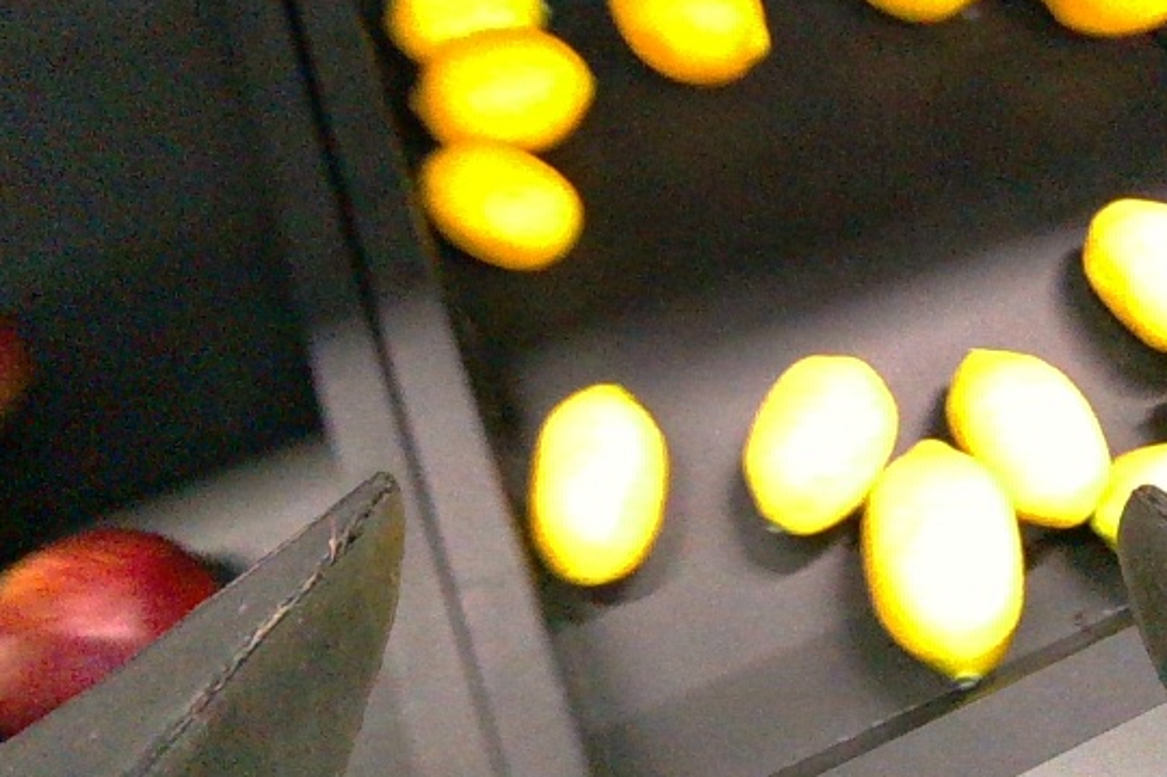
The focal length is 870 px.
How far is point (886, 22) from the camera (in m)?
0.53
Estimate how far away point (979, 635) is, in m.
0.29
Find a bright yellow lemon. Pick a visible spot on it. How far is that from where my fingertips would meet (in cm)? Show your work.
Where the fingertips would meet: pixel (761, 511), depth: about 10.0 cm
Bright yellow lemon: pixel (942, 557), depth: about 30.5 cm
Forward = object depth - fingertip depth = 30.5 - 10.0 = 20.5 cm
Right of the fingertips: about 8.1 cm
Down from the fingertips: about 6.3 cm
Distance = sqrt(forward^2 + right^2 + down^2) = sqrt(20.5^2 + 8.1^2 + 6.3^2) = 22.9 cm
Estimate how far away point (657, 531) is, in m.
0.37
